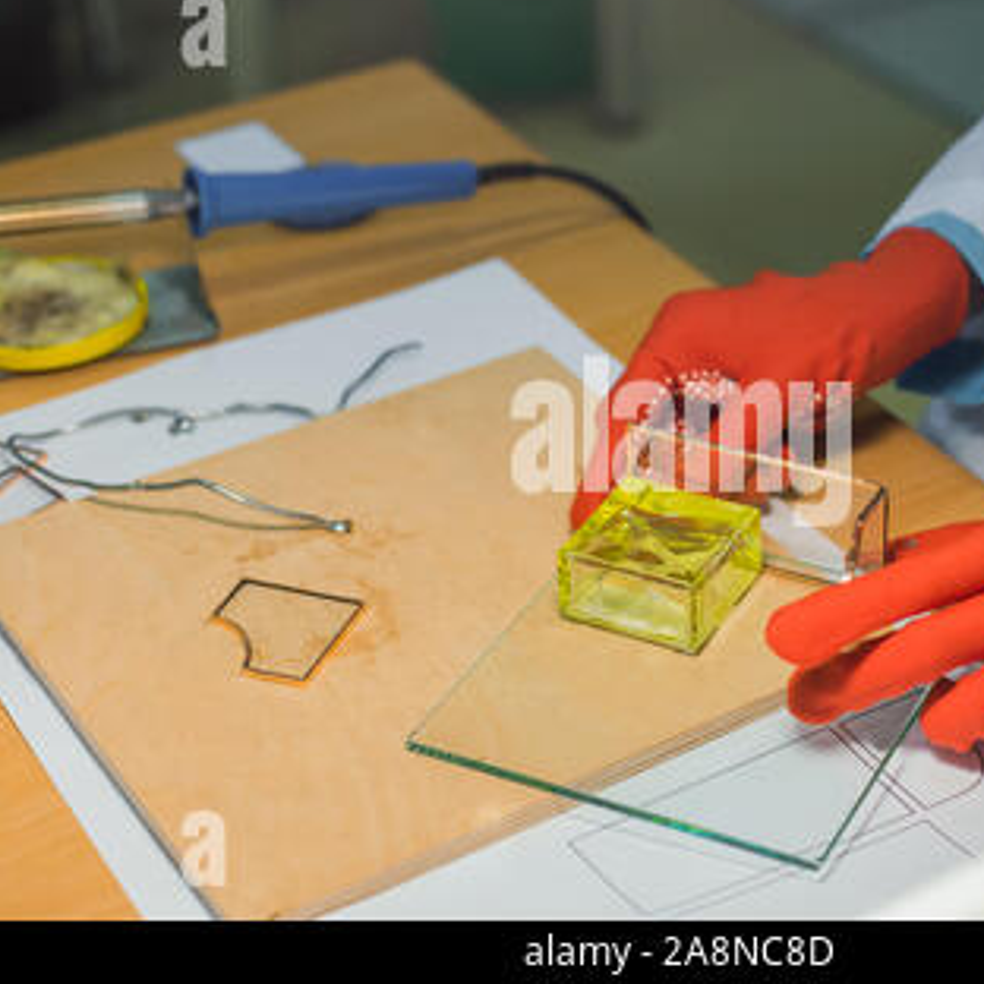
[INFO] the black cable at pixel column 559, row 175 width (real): 0.5 centimeters
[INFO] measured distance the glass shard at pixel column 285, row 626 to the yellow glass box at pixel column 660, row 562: 14.6 centimeters
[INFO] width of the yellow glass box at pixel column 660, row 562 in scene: 6.5 centimeters
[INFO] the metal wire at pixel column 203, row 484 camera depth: 101.2 centimeters
